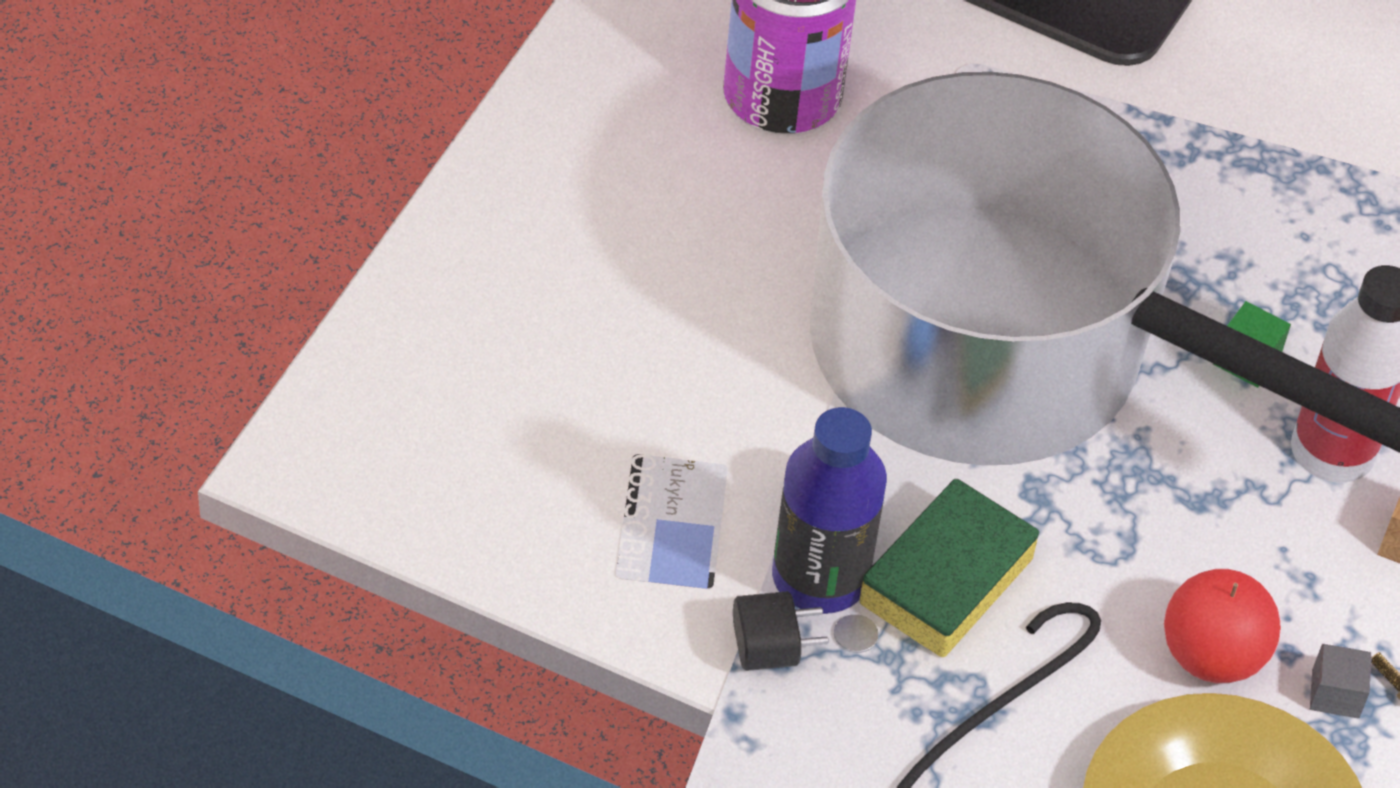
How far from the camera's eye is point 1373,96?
2.066 m

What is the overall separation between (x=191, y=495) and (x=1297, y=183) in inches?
40.85

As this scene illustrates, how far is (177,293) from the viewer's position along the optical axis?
9.186 feet

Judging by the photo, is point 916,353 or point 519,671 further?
point 519,671

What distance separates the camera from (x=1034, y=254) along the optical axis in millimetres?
1960

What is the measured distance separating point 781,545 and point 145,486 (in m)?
1.026

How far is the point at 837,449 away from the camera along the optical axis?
1702 millimetres

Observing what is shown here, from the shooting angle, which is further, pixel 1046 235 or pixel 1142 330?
pixel 1046 235

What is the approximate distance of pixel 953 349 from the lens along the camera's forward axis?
1787 millimetres

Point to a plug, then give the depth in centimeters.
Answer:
(770, 630), 175.4 centimeters

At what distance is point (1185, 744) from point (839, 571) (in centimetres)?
20.4

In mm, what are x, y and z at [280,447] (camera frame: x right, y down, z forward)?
(-234, 30, 1844)

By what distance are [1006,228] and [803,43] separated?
6.48 inches

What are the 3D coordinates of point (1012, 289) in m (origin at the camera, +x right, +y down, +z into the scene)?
(0.184, -0.061, 1.942)

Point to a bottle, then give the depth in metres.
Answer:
(829, 513), 1.724 metres

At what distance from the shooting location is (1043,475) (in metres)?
1.863

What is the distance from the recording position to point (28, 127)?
9.535ft

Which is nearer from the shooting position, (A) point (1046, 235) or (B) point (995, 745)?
(B) point (995, 745)

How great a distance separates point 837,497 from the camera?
172.0 cm
